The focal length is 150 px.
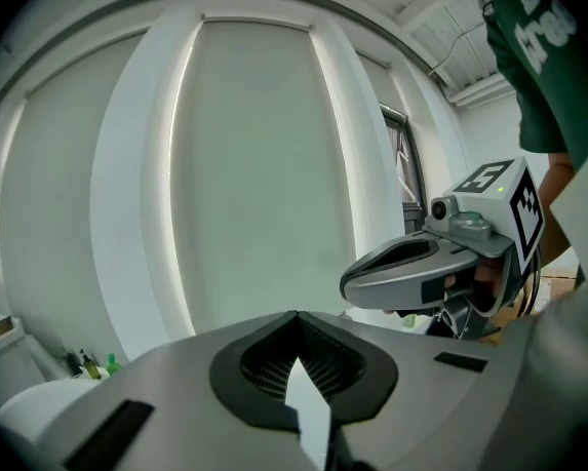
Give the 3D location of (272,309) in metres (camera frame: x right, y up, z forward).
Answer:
(-0.088, -0.300, 0.589)

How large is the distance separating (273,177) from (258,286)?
435mm

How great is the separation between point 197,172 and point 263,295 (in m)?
0.530

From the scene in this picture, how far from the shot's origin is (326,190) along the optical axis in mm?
657

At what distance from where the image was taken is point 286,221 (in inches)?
23.87

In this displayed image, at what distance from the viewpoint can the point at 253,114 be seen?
0.556 metres

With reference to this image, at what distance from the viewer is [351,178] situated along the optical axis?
673mm

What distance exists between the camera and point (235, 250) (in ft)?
1.804

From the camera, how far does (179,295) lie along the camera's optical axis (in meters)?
0.461

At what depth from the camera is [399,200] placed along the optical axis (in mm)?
541

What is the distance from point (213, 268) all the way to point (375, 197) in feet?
2.243

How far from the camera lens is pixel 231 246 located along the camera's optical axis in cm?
54.5

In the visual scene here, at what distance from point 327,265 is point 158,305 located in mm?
623

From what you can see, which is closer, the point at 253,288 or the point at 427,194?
the point at 253,288

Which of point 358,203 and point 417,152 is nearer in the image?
point 358,203

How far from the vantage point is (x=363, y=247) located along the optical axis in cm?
67.1

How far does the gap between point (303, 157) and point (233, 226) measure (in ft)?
1.332

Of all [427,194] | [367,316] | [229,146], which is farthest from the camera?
[427,194]

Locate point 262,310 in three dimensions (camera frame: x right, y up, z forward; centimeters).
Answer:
(-12.8, -30.1, 57.7)

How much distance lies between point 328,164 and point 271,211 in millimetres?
346

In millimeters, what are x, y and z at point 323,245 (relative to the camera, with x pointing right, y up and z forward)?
(128, -44, 653)

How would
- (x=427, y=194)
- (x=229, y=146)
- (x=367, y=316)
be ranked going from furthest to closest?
(x=427, y=194) > (x=367, y=316) > (x=229, y=146)

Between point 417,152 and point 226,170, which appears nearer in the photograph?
point 226,170
